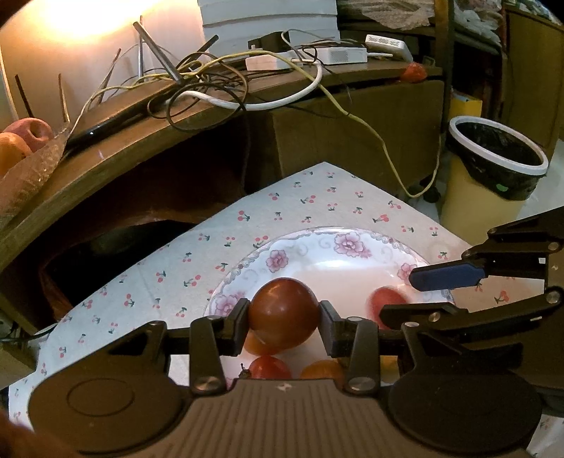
- Ranking pixel [468, 217] and the dark red tomato at [284, 314] by distance from the camera, which comes out farther? If it isn't there, say 'None'.
= pixel [468, 217]
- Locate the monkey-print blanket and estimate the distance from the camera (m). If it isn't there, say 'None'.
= None
- I need to know: is pixel [496, 304] nearer the camera than pixel [442, 194] is? (yes/no)
= Yes.
- Locate a lined yellow bin with one point. If it isn't there, say 'None'.
= [494, 159]
- In terms of depth, which comes first from the camera: pixel [342, 48] or the white floral plate at [353, 247]? If it isn't there, say 'None'.
= white floral plate at [353, 247]
- please estimate depth for pixel [202, 92]
[m] Digits only.
= 0.244
